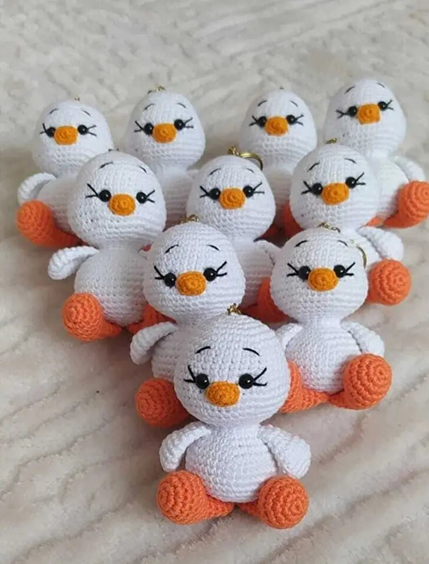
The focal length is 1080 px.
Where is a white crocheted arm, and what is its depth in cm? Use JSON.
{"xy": [287, 451], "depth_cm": 44.0}
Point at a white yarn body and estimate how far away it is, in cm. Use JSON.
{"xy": [232, 463], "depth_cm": 43.6}
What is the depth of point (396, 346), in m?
0.517
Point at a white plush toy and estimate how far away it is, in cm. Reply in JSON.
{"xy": [233, 429], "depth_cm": 44.3}
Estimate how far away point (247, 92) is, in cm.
71.0
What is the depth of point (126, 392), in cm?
50.2
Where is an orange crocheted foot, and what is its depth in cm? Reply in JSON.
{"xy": [188, 499], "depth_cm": 43.0}
